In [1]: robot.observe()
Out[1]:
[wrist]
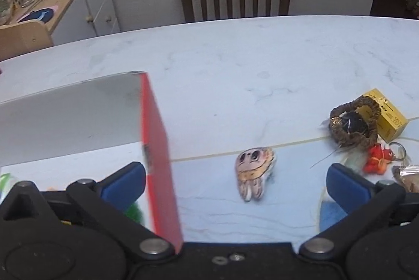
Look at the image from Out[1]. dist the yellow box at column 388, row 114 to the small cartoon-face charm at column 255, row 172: 0.194 metres
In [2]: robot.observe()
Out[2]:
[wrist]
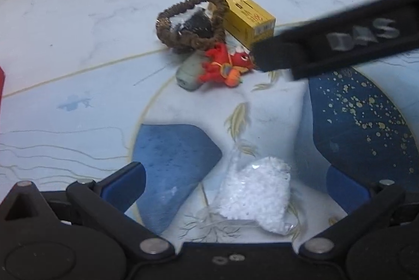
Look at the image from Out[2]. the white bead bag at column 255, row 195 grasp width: 0.044 metres
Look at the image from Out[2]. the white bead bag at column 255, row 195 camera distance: 0.167 metres
